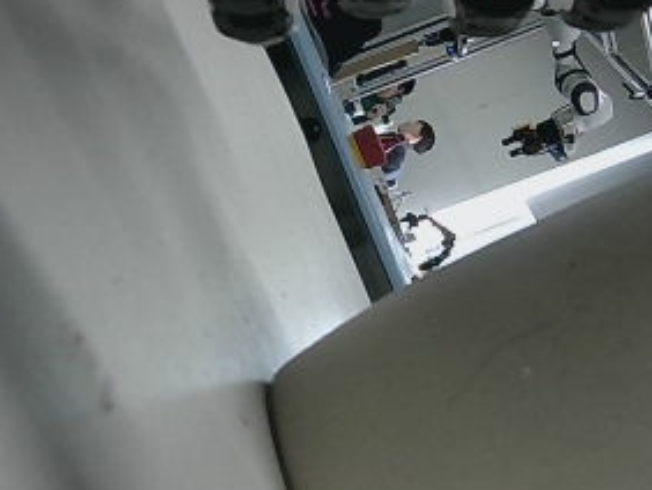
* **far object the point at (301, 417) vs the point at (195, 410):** The point at (301, 417).
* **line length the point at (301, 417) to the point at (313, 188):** 31.4 cm.
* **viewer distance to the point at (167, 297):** 18.0 cm.
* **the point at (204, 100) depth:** 29.8 cm.
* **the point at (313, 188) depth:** 52.5 cm.
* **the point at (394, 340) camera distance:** 21.6 cm.
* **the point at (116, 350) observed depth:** 14.4 cm.
